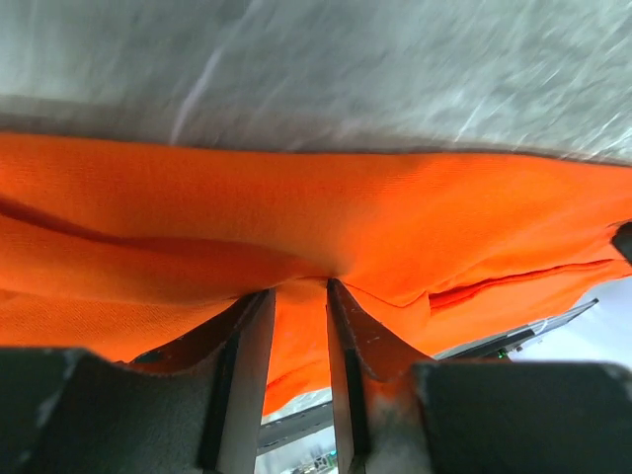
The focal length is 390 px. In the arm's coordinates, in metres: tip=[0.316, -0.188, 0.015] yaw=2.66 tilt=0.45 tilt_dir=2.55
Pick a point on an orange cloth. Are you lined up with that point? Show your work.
Orange cloth: at (130, 242)
Spot straight below the gripper: (298, 283)
Gap right in the picture ≈ -0.044 m
Gap up in the picture ≈ 0.048 m
Picture right, in the arm's axes = (cos(yaw), sin(yaw)) = (cos(2.66), sin(2.66)) = (-0.886, 0.463)
Picture up, in the arm's axes = (-sin(yaw), cos(yaw)) = (-0.463, -0.886)
Move = gap right × picture right + gap up × picture up = -0.044 × (-0.886, 0.463) + 0.048 × (-0.463, -0.886) = (0.017, -0.063) m
Target = tip + move = (0.316, -0.188) + (0.017, -0.063) = (0.333, -0.251) m
Distance to move = √(0.017² + (-0.063)²) = 0.065 m
Lined up (within 0.02 m)? 0.065 ≥ 0.02, so no
